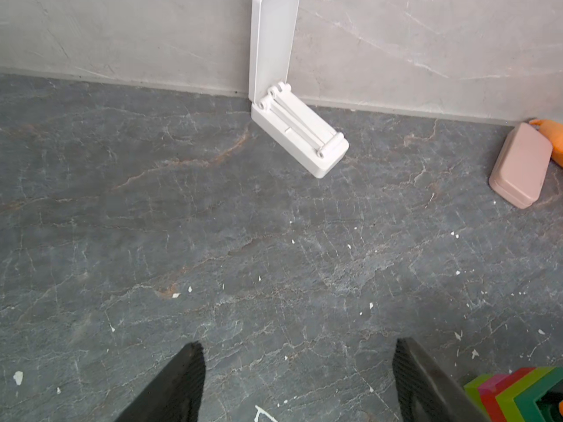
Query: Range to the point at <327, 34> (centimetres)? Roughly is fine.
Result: 39 centimetres
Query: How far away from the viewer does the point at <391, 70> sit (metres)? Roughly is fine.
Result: 0.45 metres
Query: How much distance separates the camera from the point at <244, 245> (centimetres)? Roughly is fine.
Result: 34 centimetres
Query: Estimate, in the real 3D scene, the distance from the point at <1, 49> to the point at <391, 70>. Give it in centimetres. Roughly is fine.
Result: 54 centimetres
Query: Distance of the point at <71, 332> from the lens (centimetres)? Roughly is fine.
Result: 28 centimetres
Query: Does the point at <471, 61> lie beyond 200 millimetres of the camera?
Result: yes
